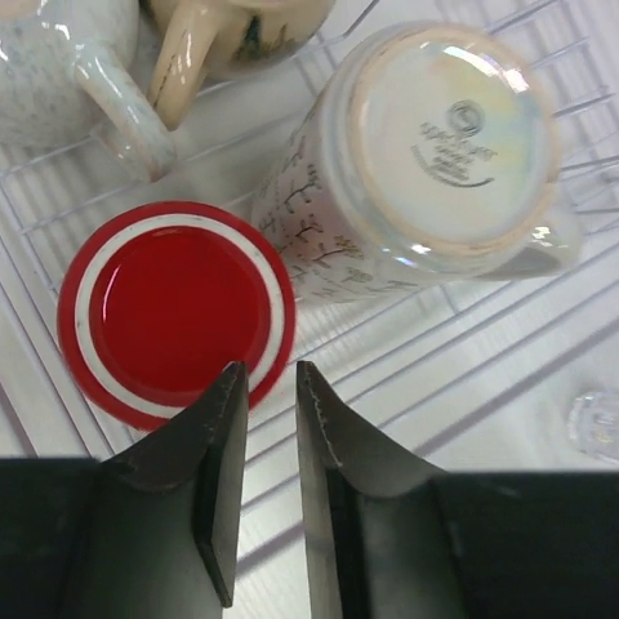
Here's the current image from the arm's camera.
After a vertical cut through the gripper's center, which piece, right or left, should I keep to get rid of the speckled mug @ x=30, y=71?
A) left
B) right
-> B
If a robot asked for the leftmost of the speckled mug @ x=30, y=71 and the white patterned mug @ x=413, y=181 picked the speckled mug @ x=30, y=71, did it make a mistake?
A) yes
B) no
-> B
Cutting the print down the middle and keeping only the right piece, would you still have most of the dish rack @ x=408, y=360?
A) yes
B) no
-> A
Would panning the wrist camera slightly right bring the dish rack @ x=408, y=360 nearer the image centre?
A) yes
B) no
-> A
If a cursor moved straight across the picture from right to left, would it pass the tan mug @ x=225, y=39 before the white patterned mug @ x=413, y=181?
A) no
B) yes
-> A
If a waterline drawn on the image rose steadily from its bottom edge, which of the white patterned mug @ x=413, y=181 or the tan mug @ x=225, y=39 would it reach last?
A) the tan mug
B) the white patterned mug
-> A
